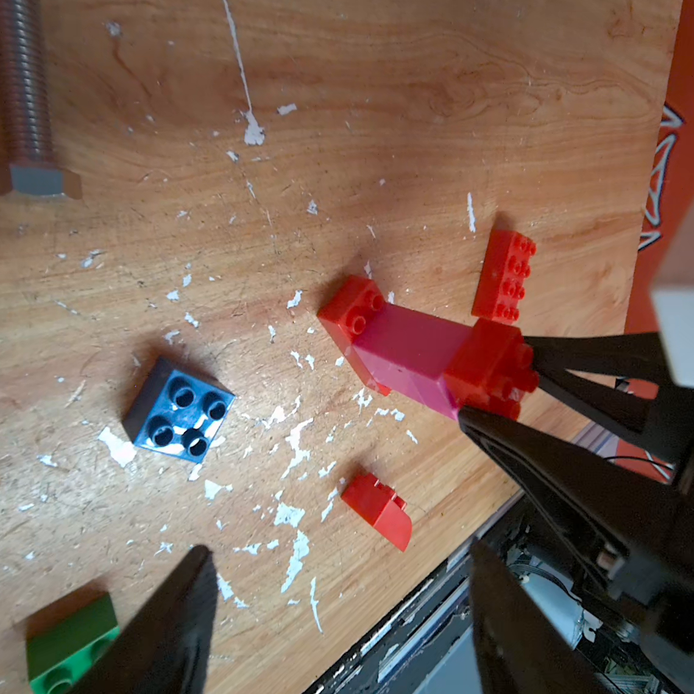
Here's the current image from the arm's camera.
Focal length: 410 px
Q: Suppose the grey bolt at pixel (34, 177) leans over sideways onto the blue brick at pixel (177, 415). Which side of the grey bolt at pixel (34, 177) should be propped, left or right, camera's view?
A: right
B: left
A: A: right
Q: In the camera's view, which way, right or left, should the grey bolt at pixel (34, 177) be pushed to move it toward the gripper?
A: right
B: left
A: A: right
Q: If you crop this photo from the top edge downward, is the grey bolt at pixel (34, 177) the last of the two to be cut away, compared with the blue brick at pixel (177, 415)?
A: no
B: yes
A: A: no
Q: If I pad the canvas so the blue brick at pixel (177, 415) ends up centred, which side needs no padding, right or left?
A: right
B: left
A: A: right
